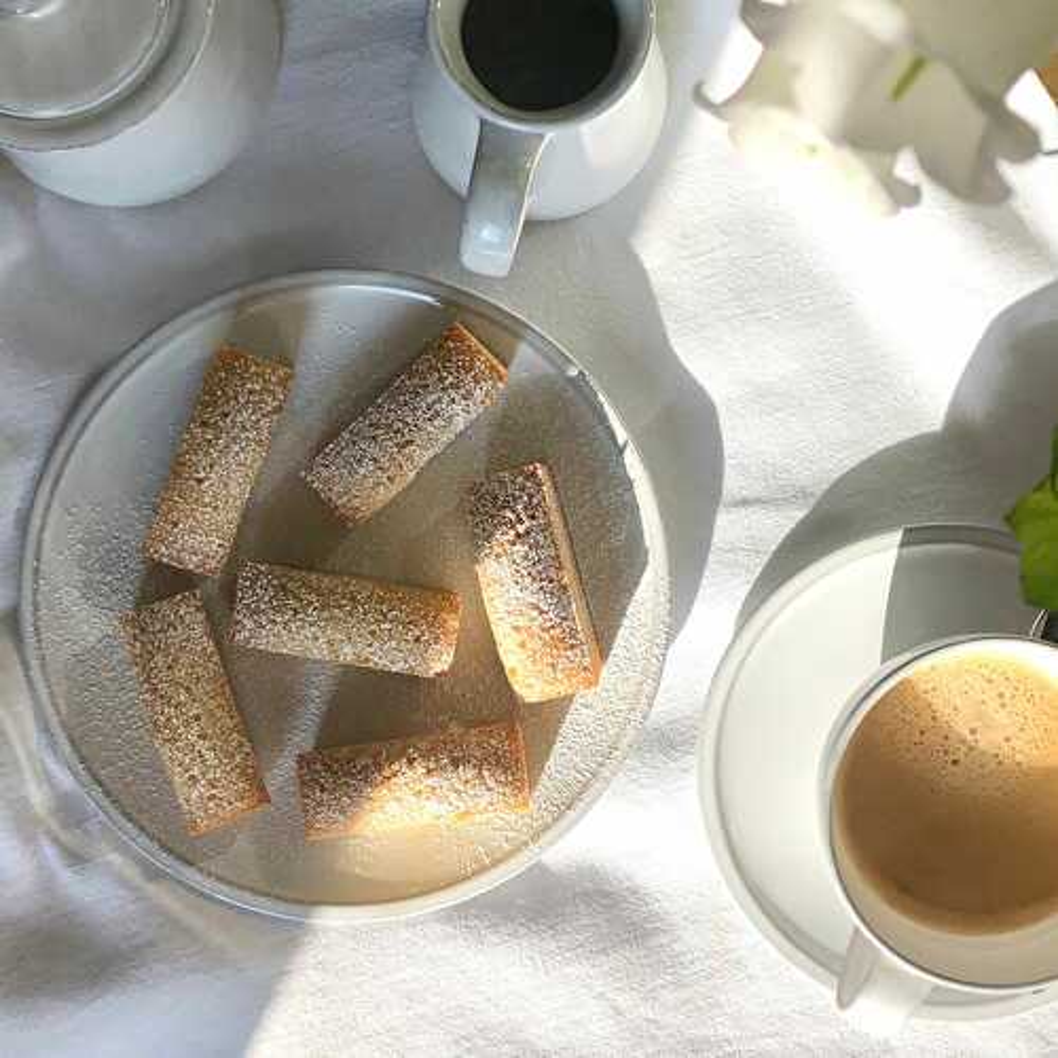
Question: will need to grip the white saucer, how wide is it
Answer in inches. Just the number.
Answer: 6.3

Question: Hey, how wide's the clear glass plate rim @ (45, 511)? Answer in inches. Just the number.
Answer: 9.1

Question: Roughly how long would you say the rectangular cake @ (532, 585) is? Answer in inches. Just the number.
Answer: 3.2

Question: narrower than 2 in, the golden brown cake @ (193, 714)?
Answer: Yes

